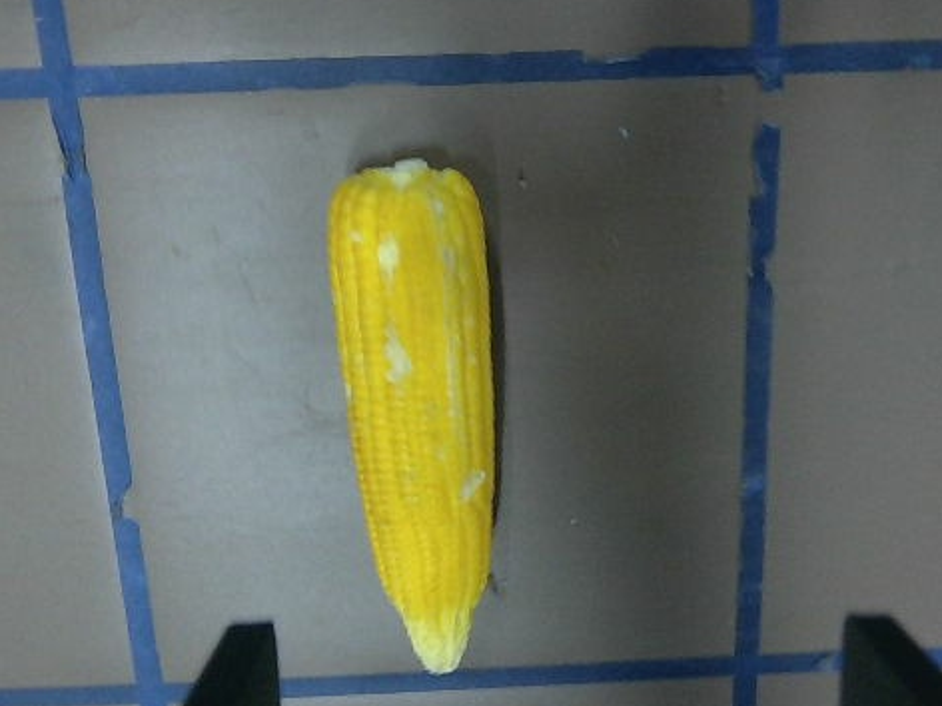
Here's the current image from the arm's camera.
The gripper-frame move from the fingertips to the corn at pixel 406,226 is 0.036 m to the left, 0.069 m up and 0.124 m forward.
